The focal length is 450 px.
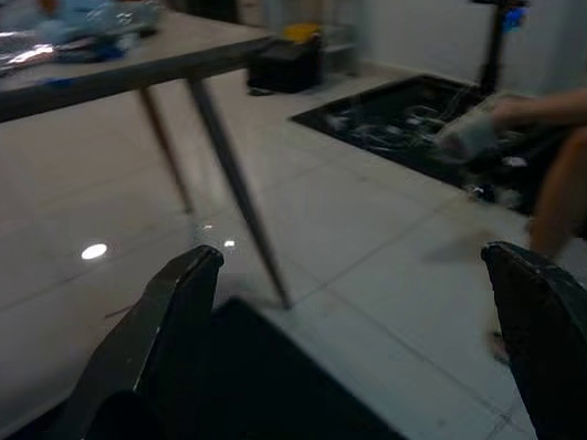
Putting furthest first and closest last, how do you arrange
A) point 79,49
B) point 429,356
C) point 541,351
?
point 429,356
point 79,49
point 541,351

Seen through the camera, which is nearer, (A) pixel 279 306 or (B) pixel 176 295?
(B) pixel 176 295

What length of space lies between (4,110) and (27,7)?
36.5 centimetres

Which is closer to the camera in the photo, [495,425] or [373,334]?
[495,425]

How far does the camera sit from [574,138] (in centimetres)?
93.6

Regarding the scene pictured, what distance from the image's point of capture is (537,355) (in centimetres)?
8.4

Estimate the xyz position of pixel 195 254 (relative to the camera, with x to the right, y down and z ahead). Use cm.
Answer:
(-2.2, 0.8, 10.2)

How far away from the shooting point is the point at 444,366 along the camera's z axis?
1002mm

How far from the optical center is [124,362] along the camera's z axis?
7.3 centimetres

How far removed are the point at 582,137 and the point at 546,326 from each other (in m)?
1.029

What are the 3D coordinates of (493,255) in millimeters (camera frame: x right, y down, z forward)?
(47, 8, 104)

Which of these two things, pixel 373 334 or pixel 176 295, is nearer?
pixel 176 295

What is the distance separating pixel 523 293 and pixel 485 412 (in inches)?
37.76

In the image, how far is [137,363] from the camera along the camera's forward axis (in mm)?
72

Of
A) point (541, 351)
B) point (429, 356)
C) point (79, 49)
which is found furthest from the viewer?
point (429, 356)

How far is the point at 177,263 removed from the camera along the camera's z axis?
98mm

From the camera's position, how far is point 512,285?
0.312 ft

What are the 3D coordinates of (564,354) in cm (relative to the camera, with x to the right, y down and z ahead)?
(4.7, 2.3, 7.7)

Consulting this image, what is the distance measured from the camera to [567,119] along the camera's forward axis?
0.935 metres

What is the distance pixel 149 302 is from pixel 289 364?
39.95 inches

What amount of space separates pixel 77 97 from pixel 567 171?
0.966 meters

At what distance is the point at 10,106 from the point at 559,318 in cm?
75.5

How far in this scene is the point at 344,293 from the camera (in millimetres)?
1225
